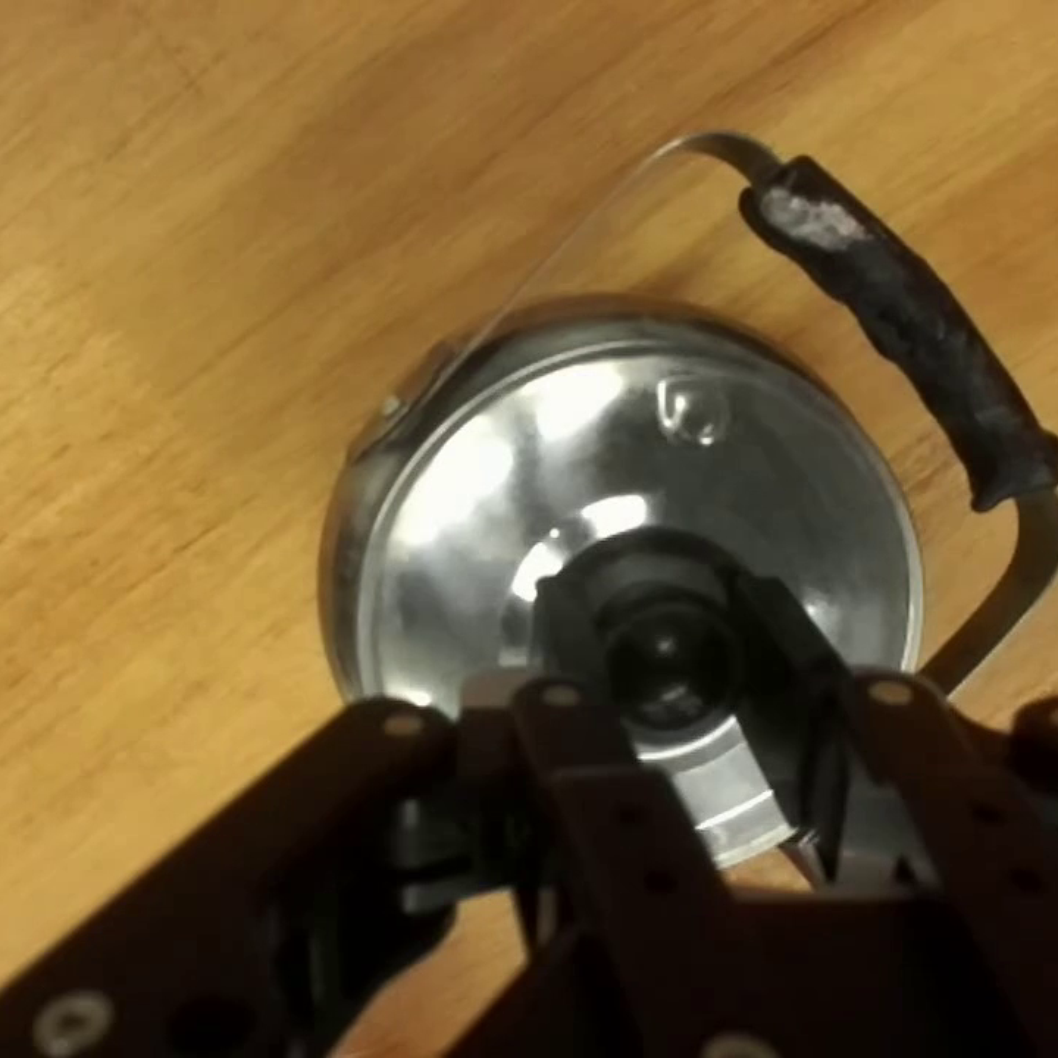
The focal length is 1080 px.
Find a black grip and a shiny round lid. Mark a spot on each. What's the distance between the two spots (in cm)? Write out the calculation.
Black grip: at (803, 210), depth ≈ 18.2 cm
Shiny round lid: at (626, 420), depth ≈ 17.4 cm
Offset across the image ≈ 4.8 cm
Depth offset = 18.2 - 17.4 = 0.8 cm
Distance = √(offset across the image² + depth offset²) = √(4.8² + 0.8²) = 4.9 cm
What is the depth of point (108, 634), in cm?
26.2
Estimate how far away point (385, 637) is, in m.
0.18
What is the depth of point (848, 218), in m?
0.18
